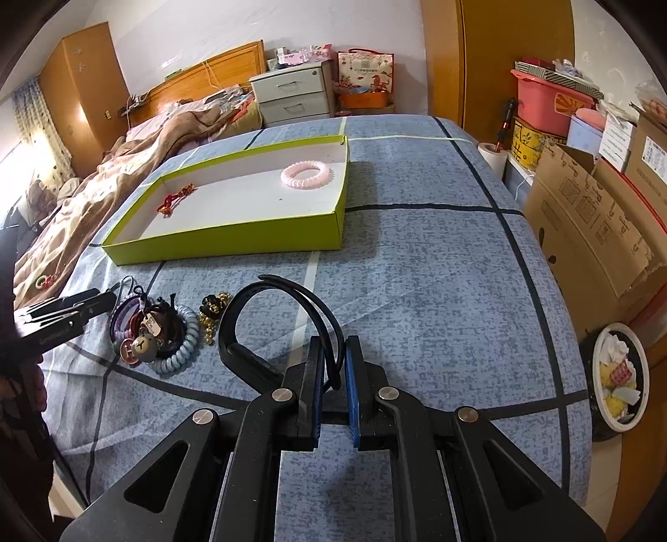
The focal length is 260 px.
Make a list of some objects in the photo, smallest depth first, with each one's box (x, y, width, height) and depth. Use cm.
1. light blue coil bracelet: [149, 305, 51, 69]; 13.7 cm
2. green white box lid: [102, 136, 247, 129]; 24.5 cm
3. pink coil hair tie: [281, 161, 50, 28]; 24.9 cm
4. red string bracelet: [157, 183, 39, 33]; 27.3 cm
5. gray drawer cabinet: [250, 60, 86, 67]; 106.3 cm

